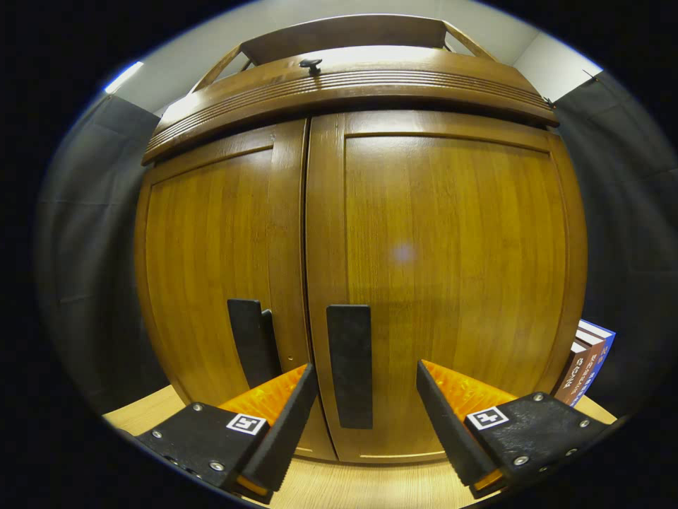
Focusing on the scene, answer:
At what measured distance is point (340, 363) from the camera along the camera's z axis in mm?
166

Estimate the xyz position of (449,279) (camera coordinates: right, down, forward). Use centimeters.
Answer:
(9.1, 2.3, 17.0)

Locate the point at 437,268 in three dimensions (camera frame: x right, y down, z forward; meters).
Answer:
(0.080, 0.012, 0.171)

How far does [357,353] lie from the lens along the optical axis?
6.44 inches

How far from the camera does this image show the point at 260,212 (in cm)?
19.5

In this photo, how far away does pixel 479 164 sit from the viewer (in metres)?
0.16

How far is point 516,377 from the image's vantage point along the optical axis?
158mm

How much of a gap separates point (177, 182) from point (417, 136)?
277mm

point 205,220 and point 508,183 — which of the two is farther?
point 205,220

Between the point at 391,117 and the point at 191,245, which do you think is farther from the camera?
the point at 191,245

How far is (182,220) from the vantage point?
218mm

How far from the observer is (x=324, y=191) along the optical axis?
0.601 feet

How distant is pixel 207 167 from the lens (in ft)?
0.68

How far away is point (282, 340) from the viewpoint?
201 millimetres

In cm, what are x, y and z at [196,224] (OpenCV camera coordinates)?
(-15.7, -3.8, 21.3)

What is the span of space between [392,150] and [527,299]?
20.1cm

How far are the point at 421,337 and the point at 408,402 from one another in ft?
0.31

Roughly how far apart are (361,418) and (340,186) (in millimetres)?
247

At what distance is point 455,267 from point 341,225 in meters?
0.10

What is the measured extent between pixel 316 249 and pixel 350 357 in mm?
104

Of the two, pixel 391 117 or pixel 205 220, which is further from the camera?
pixel 205 220
